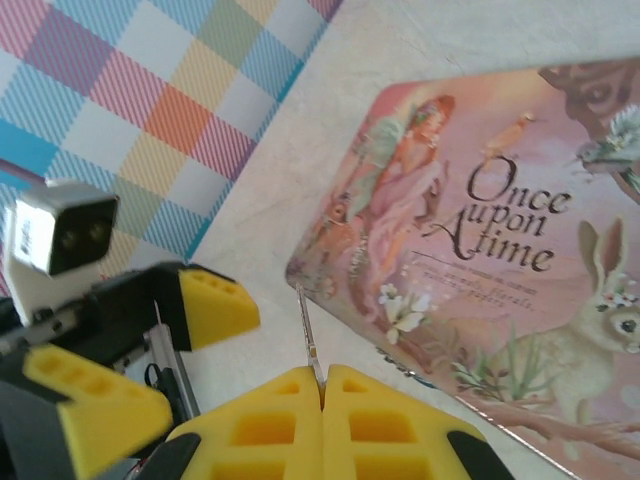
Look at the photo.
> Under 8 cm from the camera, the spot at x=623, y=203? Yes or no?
no
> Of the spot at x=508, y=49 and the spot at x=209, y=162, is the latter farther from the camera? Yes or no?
yes
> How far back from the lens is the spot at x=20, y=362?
16.2 cm
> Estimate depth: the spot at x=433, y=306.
20.4 cm
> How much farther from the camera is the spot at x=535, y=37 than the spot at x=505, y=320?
15.9 cm
